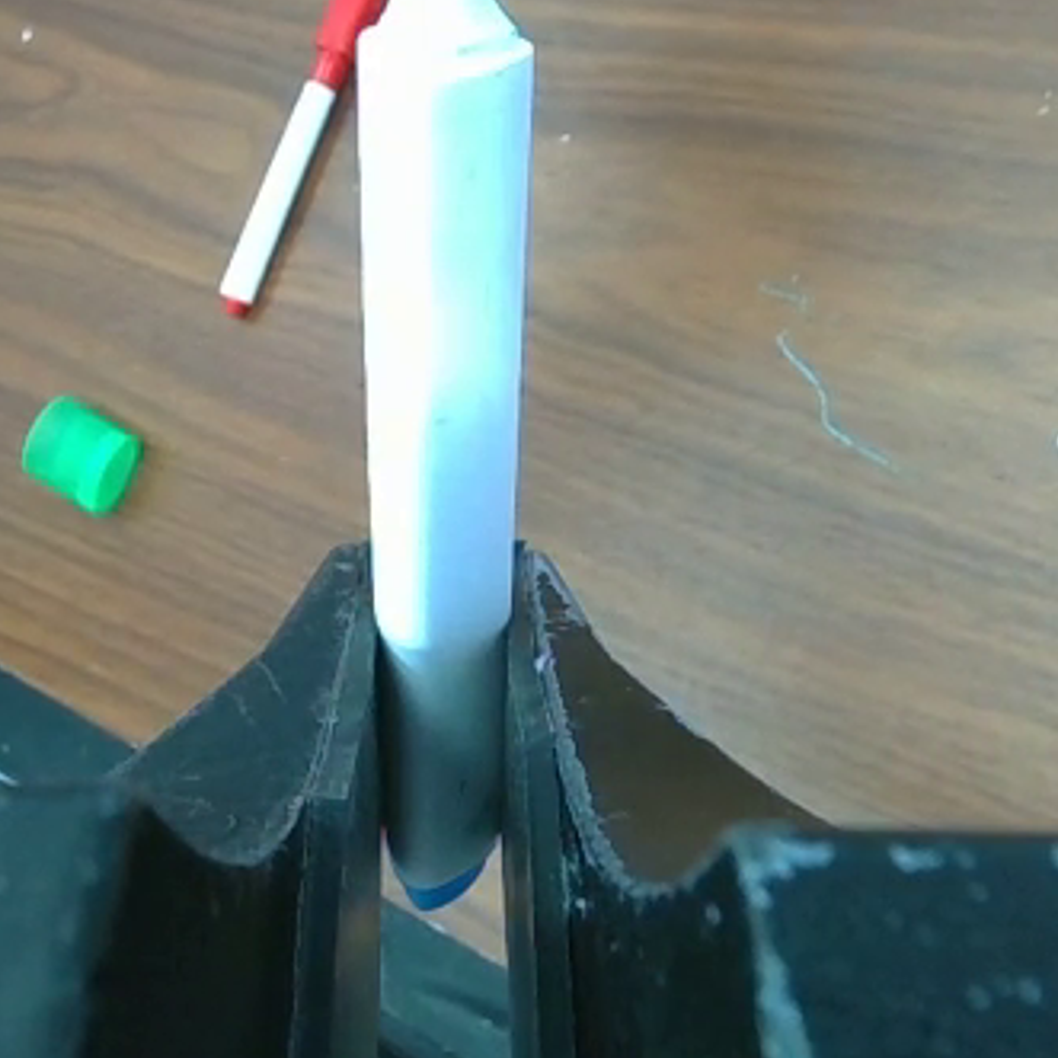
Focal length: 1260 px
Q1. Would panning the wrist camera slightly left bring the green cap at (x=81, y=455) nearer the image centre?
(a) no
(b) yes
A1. b

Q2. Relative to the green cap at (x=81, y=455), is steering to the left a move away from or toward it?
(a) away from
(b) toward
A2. b

